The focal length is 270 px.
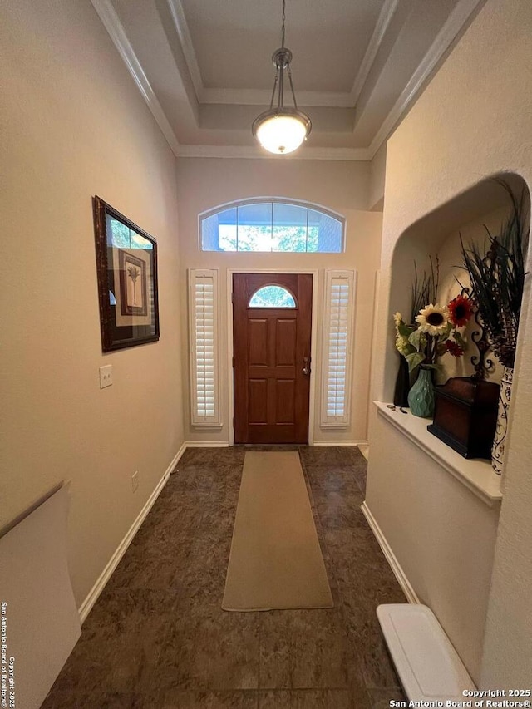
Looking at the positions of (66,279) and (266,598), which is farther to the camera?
(266,598)

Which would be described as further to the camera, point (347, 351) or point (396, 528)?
point (347, 351)

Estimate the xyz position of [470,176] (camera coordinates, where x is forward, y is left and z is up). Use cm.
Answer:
(108, -83, 72)

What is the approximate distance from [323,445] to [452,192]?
2646 mm

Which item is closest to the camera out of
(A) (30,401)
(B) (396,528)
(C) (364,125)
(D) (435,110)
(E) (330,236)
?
(A) (30,401)

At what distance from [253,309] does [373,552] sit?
7.57ft

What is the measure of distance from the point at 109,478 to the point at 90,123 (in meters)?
1.90

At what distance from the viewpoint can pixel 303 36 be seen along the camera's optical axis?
73.3 inches

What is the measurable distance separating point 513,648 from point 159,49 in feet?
10.9

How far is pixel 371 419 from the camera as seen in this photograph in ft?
6.49

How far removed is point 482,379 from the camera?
4.28ft

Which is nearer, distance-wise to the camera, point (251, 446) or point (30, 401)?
point (30, 401)

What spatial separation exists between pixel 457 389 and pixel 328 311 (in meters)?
1.79

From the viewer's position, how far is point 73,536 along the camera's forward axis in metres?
1.26

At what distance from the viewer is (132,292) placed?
1804mm

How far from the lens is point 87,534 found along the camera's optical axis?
1352 millimetres

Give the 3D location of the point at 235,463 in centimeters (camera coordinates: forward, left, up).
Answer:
(275, 31, -113)

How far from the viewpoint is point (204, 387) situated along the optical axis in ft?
9.93

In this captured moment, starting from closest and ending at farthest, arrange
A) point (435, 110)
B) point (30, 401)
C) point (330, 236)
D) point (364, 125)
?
point (30, 401)
point (435, 110)
point (364, 125)
point (330, 236)

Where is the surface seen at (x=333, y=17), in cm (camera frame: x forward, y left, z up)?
(174, -44, 220)

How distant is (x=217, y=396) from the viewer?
9.98 feet

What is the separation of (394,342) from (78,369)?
1833mm

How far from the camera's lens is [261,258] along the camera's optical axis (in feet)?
9.36
